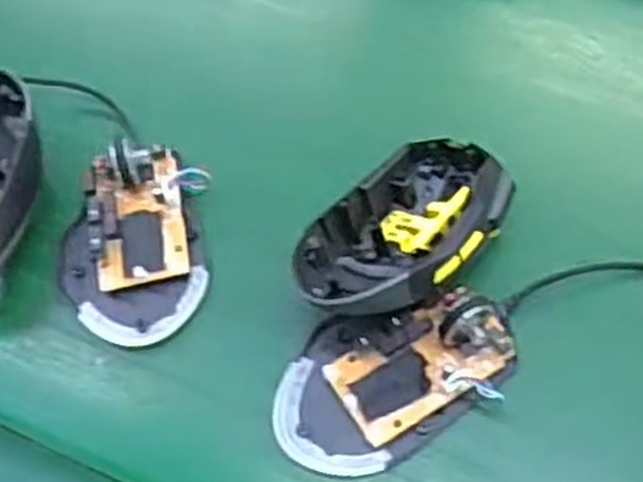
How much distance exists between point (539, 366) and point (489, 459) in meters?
0.05

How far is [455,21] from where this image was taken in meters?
0.52

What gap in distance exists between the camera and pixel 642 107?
0.46m

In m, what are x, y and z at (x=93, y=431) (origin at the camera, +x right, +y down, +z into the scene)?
(-0.106, 0.089, 0.417)

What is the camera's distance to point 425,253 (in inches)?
14.89

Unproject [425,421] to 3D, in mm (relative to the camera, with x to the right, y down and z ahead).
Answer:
(46, 80, 388)

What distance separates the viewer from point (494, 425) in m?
0.39

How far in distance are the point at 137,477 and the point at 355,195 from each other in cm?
16.5

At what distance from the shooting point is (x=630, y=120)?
0.46 metres

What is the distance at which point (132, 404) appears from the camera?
0.42 m

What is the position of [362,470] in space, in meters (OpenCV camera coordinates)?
(0.018, 0.100, 0.383)

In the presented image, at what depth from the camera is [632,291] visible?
40.8cm

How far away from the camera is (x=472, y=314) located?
15.02 inches

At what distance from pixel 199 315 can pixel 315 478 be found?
0.329ft

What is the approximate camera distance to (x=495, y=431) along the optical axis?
388 millimetres
